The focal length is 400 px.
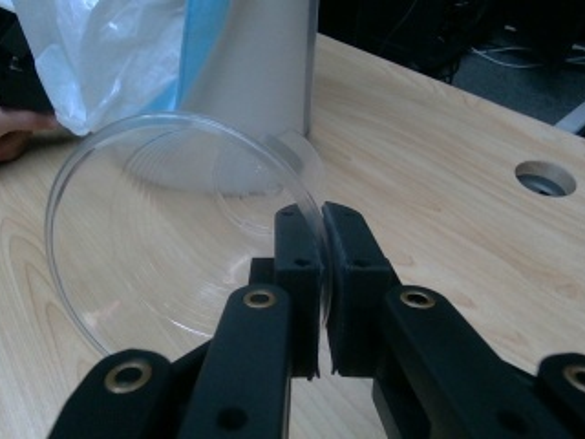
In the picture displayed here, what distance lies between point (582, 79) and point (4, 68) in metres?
1.968

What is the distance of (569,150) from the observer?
1.291ft

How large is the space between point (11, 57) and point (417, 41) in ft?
4.916

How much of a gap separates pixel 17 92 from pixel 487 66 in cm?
183.9

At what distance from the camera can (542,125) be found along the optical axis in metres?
0.423

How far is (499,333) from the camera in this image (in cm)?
26.5

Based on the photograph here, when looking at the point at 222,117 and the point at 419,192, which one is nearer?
the point at 222,117

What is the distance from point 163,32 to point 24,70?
0.632ft

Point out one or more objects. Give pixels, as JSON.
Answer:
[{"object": "clear dish", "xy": [163, 229]}]

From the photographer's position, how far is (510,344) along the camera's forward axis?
26.0 cm

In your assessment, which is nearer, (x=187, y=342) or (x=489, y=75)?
(x=187, y=342)

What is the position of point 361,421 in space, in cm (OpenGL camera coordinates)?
(3.9, -11.6, -22.9)

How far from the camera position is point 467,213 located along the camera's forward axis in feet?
1.116

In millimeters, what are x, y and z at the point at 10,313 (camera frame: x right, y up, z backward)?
(-206, -69, -279)

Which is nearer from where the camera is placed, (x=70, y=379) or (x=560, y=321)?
(x=70, y=379)

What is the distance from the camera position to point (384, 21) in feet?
4.950

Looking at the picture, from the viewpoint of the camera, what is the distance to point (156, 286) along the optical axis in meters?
0.170

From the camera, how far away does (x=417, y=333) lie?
6.3 centimetres
